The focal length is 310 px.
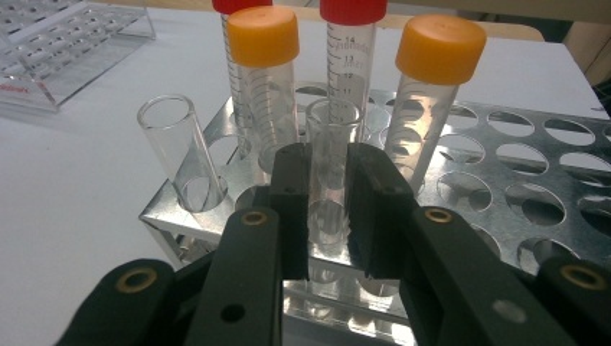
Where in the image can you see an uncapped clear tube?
[329,173]

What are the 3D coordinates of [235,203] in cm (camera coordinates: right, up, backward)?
(-2.5, -1.1, -11.4)

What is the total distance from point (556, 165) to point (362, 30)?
0.307 feet

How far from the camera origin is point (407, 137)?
0.328ft

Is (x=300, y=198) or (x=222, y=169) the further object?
(x=222, y=169)

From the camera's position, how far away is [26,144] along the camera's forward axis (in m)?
0.250

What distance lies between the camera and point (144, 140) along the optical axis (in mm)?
252

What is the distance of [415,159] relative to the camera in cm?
10.4

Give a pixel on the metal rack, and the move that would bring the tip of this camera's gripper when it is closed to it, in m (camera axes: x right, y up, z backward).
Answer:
(506, 189), offset (0.065, 0.000, -0.001)

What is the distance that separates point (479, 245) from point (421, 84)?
1.75 inches

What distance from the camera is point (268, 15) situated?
9.0 cm

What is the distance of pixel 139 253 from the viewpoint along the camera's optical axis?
18.3 centimetres

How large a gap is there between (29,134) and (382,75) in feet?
1.038

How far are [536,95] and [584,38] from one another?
181.8 centimetres

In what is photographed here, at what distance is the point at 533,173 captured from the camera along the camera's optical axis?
121mm

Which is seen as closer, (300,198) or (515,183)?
(300,198)

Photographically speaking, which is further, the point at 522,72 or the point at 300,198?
the point at 522,72

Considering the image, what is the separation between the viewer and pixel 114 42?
0.343m

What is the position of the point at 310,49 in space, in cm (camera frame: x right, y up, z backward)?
(0.6, 13.8, -35.0)
